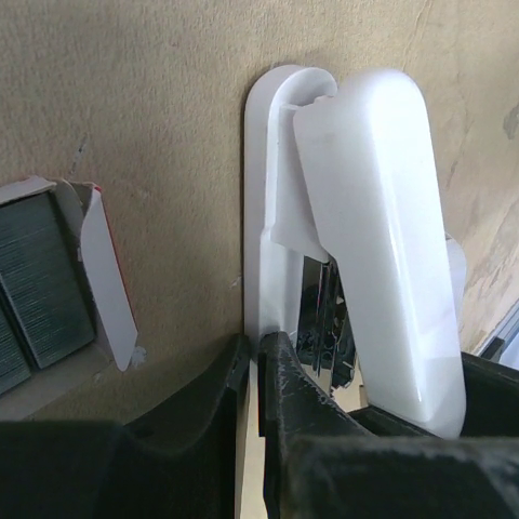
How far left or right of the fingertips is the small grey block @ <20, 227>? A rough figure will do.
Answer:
That's 37 mm left.
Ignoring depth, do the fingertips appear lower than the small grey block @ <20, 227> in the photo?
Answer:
Yes.
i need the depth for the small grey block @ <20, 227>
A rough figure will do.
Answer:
Approximately 78 mm.
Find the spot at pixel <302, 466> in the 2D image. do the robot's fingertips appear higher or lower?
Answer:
In the 2D image, the robot's fingertips appear higher than the spot at pixel <302, 466>.
